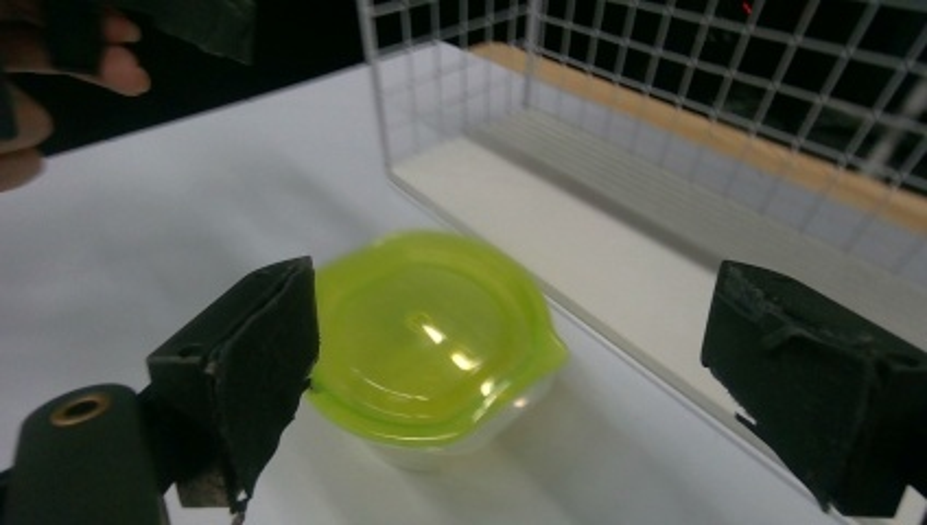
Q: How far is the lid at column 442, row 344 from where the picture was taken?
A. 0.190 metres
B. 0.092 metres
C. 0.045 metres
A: A
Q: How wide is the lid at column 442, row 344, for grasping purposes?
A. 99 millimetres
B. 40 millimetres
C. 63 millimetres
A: A
